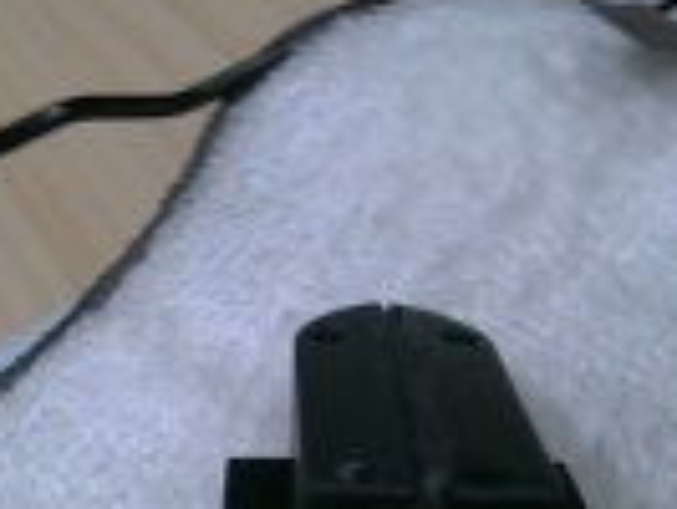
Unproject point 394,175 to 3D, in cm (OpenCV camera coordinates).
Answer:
(0.7, -1.0, 14.2)

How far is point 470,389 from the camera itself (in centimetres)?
8.8

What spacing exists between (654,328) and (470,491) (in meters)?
0.061

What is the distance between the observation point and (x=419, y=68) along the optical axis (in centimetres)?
15.2

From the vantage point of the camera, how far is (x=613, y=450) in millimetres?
107

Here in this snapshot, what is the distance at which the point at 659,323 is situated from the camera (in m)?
0.129

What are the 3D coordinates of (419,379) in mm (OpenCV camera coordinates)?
(6, 10, 90)

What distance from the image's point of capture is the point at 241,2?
0.231 m

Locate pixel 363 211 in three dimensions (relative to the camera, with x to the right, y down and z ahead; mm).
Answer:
(3, -5, 130)

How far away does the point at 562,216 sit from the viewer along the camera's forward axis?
0.137 metres

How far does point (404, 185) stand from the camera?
14.1 centimetres

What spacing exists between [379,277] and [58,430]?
37 millimetres

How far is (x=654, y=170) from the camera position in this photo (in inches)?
5.53

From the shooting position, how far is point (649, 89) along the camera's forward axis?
0.147 meters
